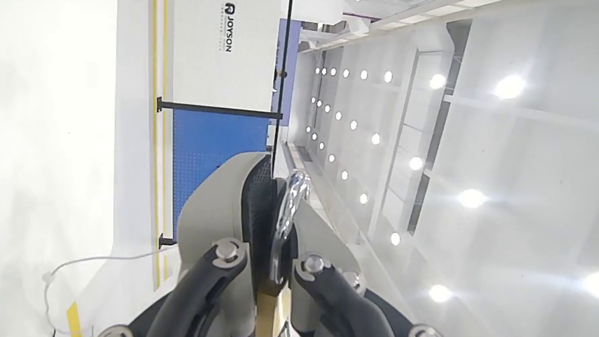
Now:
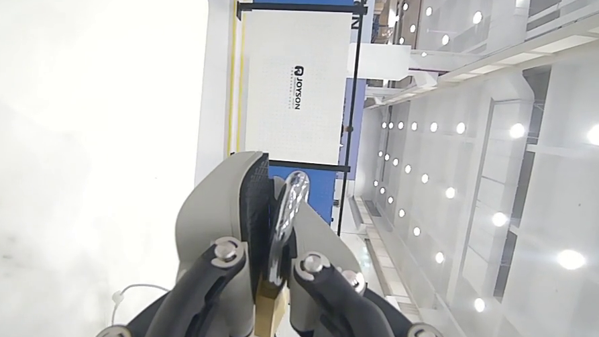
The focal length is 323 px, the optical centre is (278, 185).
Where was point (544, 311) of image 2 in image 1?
[447, 242]
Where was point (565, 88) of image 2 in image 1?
[481, 43]
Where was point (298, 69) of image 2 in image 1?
[229, 7]
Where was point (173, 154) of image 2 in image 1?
[89, 105]
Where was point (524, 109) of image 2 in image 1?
[445, 61]
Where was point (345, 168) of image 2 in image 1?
[278, 115]
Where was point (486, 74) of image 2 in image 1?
[414, 24]
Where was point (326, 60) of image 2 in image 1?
out of view
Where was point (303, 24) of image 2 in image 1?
out of view
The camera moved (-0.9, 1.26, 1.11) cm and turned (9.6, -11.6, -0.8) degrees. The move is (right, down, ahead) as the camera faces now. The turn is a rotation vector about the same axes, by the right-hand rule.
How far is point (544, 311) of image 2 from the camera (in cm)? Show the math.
Match in image 1: (447, 242)
Lens distortion: too large to triangulate
Estimated depth ≈ 552.4 cm
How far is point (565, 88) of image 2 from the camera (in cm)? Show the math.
Match in image 1: (481, 43)
Lens distortion: too large to triangulate
Estimated depth ≈ 535.0 cm
